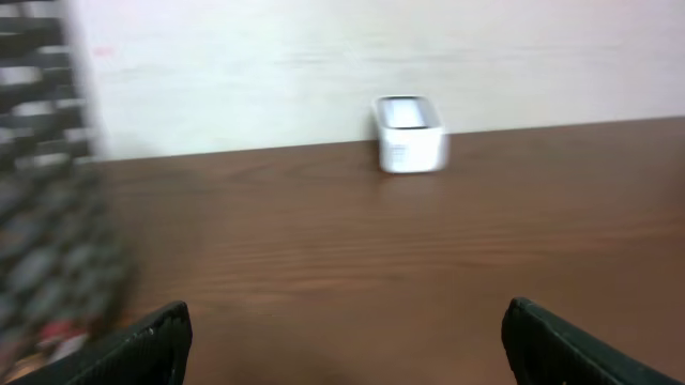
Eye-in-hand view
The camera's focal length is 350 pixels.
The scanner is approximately 9.7 cm in width.
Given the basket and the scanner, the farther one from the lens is the scanner.
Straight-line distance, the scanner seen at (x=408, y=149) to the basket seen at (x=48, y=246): 41.8 cm.
